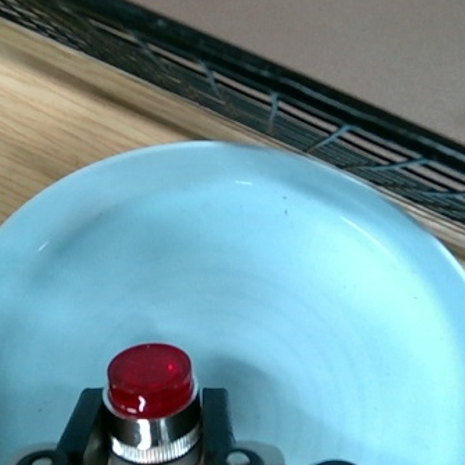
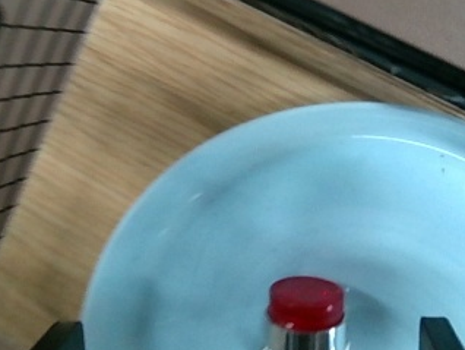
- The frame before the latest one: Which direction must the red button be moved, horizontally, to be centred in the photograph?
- right
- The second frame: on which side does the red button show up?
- right
